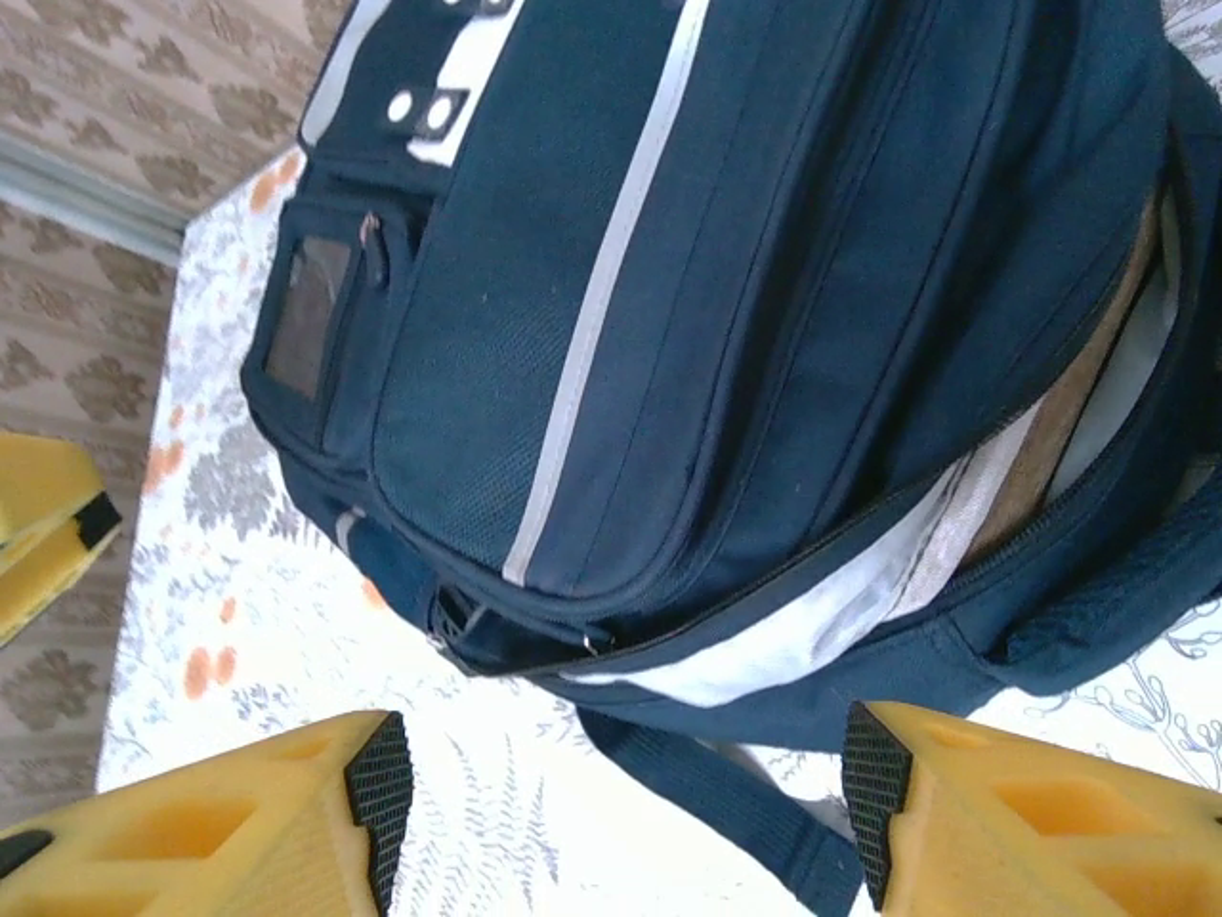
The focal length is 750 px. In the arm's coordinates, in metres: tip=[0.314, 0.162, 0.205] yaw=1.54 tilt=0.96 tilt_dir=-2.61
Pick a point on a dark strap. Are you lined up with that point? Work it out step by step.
Dark strap: pixel (716, 803)
Where the gripper would land if lowered vertically: (981, 714)
Gap right in the picture ≈ -0.093 m
Gap up in the picture ≈ -0.029 m
Picture right, in the arm's axes = (cos(yaw), sin(yaw)) = (cos(1.54), sin(1.54)) = (0.031, 1.000)
Picture up, in the arm's axes = (-sin(yaw), cos(yaw)) = (-1.000, 0.031)
Move = gap right * picture right + gap up * picture up = -0.093 * (0.031, 1.000) + (-0.029) * (-1.000, 0.031) = (0.026, -0.094) m
New position = tip + move = (0.314, 0.162) + (0.026, -0.094) = (0.340, 0.068) m
Length of the move = sqrt(0.026^2 + (-0.094)^2) = 0.098 m
Lined up (within 0.02 m)? 0.098 >= 0.02, so no
